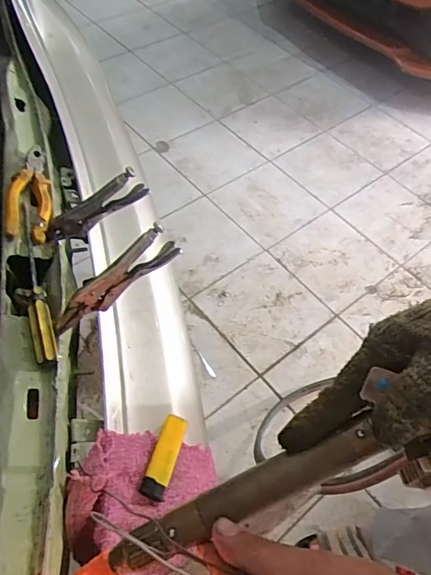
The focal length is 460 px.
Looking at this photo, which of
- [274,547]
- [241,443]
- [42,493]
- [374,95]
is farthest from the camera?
[374,95]

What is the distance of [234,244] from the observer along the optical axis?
154.8cm

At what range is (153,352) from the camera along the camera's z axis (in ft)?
1.723

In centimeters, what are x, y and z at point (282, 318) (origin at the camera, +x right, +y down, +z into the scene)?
(19.8, 9.1, 136.1)

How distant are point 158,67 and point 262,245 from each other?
57.67 inches

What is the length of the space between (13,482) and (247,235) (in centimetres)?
127.5

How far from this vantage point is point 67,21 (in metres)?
0.932

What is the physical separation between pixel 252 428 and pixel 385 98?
1796mm

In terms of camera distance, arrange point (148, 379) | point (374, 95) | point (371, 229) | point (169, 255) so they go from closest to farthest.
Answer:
point (169, 255) < point (148, 379) < point (371, 229) < point (374, 95)

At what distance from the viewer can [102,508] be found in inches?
15.97

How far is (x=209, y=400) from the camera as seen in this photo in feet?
3.909

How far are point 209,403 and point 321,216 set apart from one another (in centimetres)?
81.5

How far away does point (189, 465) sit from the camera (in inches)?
18.29

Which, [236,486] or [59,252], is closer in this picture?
[236,486]

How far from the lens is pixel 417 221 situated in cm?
164.7

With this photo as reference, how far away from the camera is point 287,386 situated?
4.042 ft

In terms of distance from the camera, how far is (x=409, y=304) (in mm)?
1422

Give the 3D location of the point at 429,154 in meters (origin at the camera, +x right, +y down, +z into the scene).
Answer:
(0.889, -0.551, 1.915)

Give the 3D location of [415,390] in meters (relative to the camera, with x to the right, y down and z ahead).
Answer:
(0.105, 0.054, 0.242)

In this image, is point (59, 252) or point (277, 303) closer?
point (59, 252)

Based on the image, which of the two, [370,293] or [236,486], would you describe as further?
[370,293]

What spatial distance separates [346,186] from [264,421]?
102.8 cm

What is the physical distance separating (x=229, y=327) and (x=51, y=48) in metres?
0.817
